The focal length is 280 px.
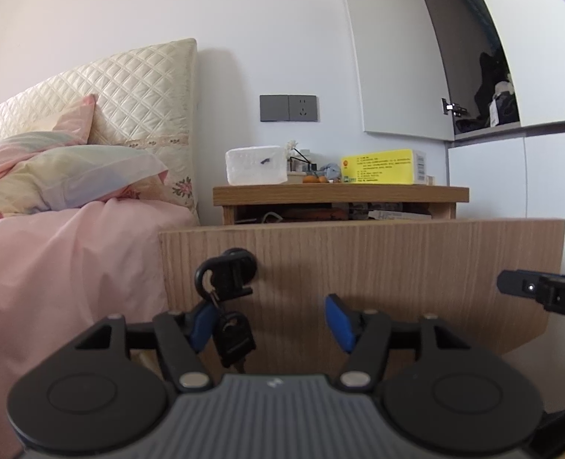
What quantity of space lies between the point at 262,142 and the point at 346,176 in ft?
1.234

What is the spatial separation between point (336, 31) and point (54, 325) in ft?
3.304

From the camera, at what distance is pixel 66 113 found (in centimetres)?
51.9

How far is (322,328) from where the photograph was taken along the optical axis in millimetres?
162

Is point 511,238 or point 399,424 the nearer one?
point 399,424

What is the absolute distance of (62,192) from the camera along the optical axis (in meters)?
0.301

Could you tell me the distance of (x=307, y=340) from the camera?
0.533 ft

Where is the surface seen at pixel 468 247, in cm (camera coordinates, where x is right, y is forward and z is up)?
(13.3, 16.2, -1.2)

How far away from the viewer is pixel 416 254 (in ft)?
0.525

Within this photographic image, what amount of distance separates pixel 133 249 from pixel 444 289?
326 millimetres

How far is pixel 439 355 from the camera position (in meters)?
0.064

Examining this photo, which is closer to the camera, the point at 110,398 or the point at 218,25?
the point at 110,398

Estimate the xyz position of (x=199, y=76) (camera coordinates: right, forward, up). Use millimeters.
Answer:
(-254, 726, 476)

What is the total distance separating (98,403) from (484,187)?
0.887 meters

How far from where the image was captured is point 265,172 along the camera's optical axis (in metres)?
0.391

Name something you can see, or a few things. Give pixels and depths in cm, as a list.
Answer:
- white wall [94,34]: 64.7 cm

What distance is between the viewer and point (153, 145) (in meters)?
0.611

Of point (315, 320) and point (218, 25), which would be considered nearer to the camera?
point (315, 320)
